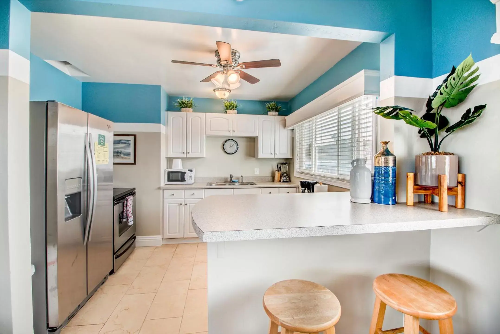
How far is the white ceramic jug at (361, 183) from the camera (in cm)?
140.5
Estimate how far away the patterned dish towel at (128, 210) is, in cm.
294.3
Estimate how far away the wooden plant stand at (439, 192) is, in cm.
125.2
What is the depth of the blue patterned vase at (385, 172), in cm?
137.9
